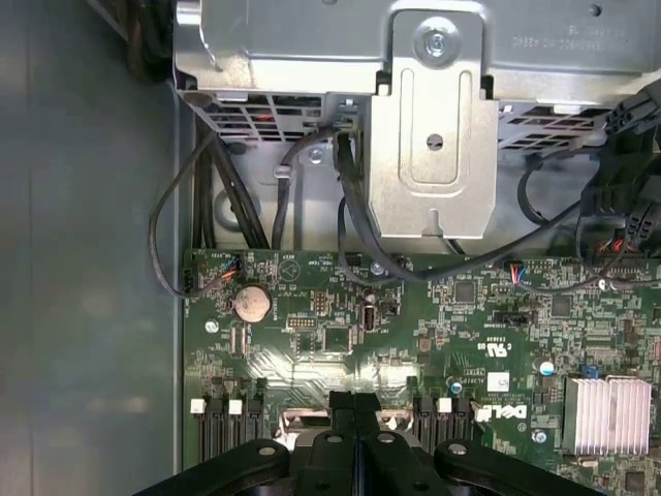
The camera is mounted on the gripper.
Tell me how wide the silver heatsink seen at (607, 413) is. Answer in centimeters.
4.9 cm
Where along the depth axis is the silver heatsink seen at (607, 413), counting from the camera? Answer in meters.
0.236 m
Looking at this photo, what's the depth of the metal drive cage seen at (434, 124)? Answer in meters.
0.153 m
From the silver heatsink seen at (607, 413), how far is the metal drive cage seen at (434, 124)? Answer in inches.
8.1 in
